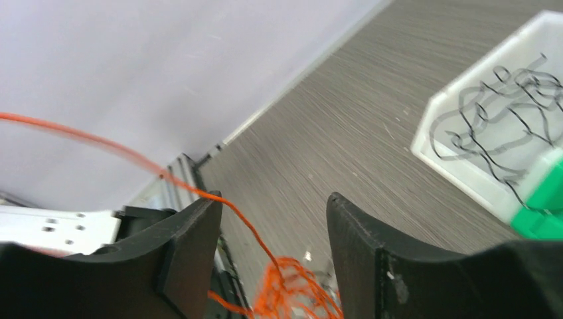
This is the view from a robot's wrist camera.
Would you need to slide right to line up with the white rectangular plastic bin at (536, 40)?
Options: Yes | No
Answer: Yes
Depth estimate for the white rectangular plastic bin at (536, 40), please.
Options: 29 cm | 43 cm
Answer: 29 cm
